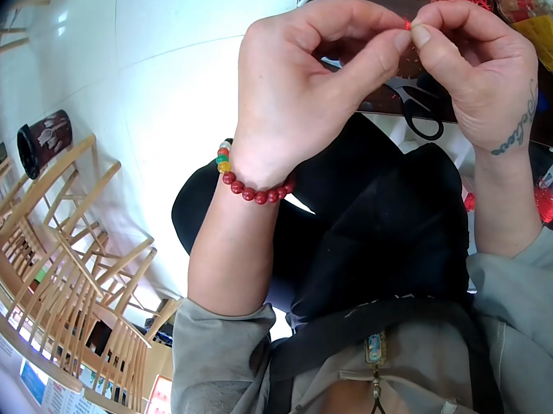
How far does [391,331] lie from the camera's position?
0.179 m

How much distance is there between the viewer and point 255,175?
0.478 feet

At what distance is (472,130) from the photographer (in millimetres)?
109

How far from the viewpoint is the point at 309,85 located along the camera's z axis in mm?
107

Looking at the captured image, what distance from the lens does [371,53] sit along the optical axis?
0.329 ft

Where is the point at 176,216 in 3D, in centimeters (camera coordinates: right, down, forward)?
(-12.3, 1.0, 28.7)

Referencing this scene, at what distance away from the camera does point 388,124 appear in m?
0.618

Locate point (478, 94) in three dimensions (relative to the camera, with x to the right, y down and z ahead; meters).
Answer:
(0.101, -0.062, 0.089)

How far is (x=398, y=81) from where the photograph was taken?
0.652 ft

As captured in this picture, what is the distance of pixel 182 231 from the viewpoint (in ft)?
0.944

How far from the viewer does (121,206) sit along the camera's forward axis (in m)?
1.163

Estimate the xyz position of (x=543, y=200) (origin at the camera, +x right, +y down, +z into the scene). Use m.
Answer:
(0.406, -0.017, 0.220)
